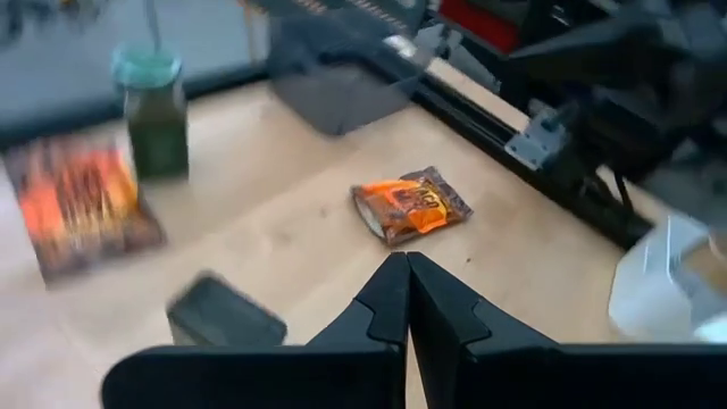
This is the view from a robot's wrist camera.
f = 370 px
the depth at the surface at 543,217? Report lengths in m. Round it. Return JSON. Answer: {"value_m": 0.46}
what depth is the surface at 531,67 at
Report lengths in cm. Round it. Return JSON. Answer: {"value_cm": 23}
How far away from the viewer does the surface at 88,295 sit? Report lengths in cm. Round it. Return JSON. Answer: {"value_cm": 25}
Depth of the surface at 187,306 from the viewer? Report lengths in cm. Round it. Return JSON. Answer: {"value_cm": 19}
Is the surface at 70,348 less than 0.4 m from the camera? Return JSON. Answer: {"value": true}
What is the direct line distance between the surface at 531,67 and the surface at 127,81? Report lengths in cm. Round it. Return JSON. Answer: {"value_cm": 27}
